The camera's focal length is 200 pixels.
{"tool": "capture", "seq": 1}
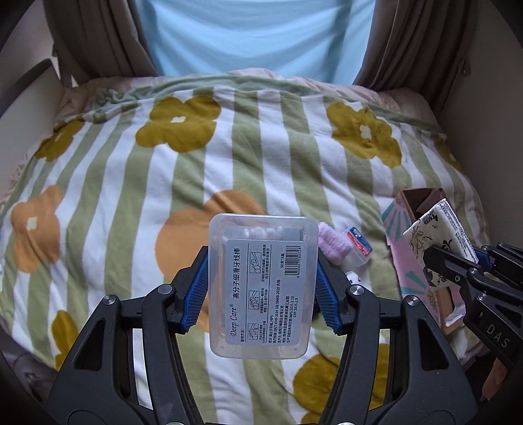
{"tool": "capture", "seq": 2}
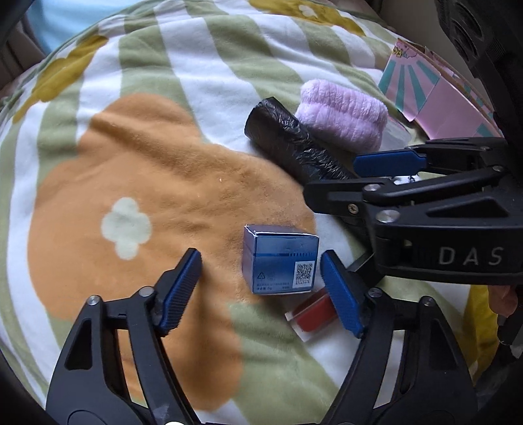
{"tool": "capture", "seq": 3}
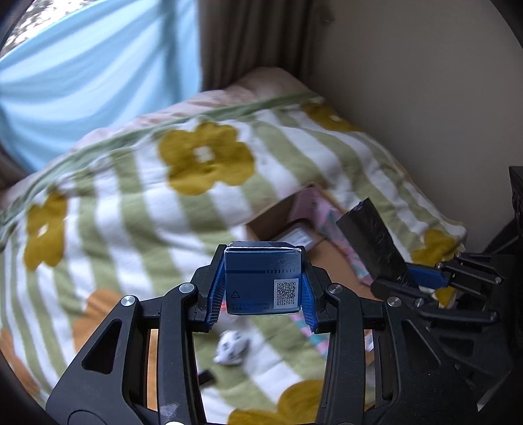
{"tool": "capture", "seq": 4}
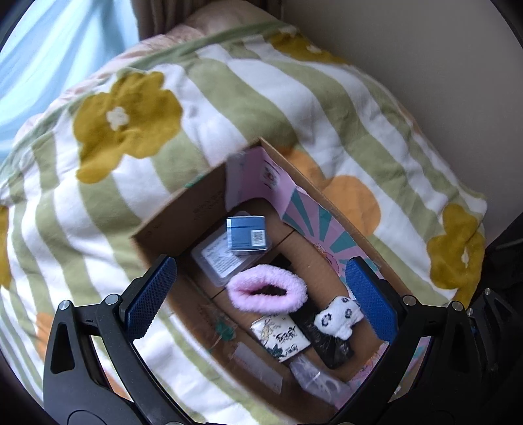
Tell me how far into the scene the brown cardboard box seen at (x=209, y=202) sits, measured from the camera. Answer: 22.1 cm
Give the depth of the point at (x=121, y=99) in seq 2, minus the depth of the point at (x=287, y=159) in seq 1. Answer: -30.9 cm
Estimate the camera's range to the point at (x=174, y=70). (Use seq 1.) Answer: 80.7 cm
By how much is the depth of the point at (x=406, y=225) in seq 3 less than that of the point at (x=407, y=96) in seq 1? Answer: 21.0 cm
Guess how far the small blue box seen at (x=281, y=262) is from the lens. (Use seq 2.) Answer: 10.1 cm
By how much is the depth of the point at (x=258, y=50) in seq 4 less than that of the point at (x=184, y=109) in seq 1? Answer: 12.9 cm
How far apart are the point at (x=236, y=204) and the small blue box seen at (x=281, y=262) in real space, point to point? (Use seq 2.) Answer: 5.5 cm
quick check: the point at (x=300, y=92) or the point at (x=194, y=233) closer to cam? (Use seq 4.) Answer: the point at (x=194, y=233)
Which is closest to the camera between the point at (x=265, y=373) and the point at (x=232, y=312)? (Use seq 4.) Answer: the point at (x=265, y=373)
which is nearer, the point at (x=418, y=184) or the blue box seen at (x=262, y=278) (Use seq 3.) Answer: the blue box seen at (x=262, y=278)
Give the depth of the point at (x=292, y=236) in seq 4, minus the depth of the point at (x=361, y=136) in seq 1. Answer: -26.2 cm
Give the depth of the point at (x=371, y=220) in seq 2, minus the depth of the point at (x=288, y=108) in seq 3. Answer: -63.9 cm
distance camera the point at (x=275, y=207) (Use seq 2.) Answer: 14.2 cm
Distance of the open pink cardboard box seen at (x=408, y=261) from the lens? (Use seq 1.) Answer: 31.5 cm
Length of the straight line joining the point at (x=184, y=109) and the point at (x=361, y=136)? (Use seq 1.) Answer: 54.5 cm
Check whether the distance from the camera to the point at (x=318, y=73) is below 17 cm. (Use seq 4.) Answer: no
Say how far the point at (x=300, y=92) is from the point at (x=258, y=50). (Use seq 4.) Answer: 26.5 cm
